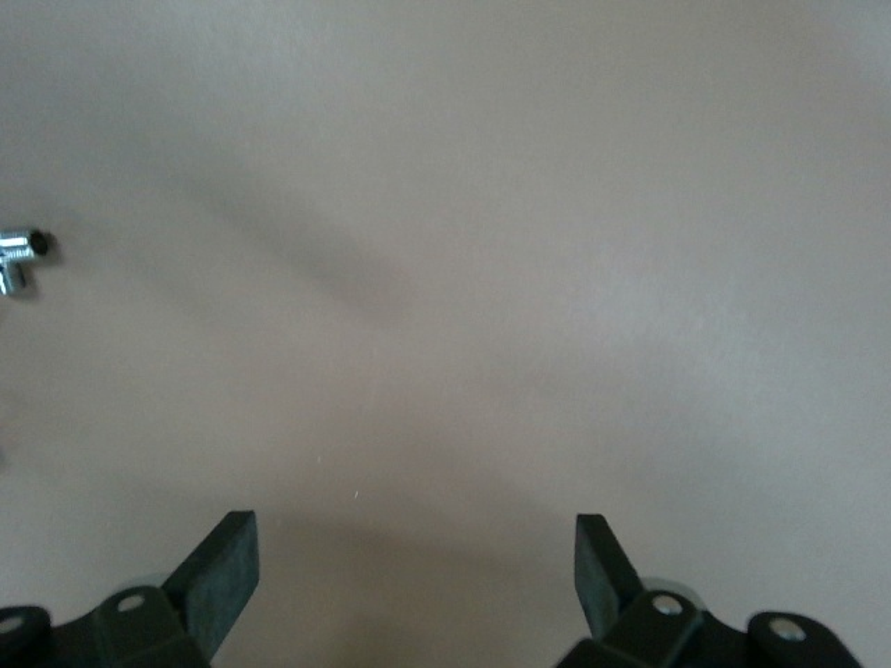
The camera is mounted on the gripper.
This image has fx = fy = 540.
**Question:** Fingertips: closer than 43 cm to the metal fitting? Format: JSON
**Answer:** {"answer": true}

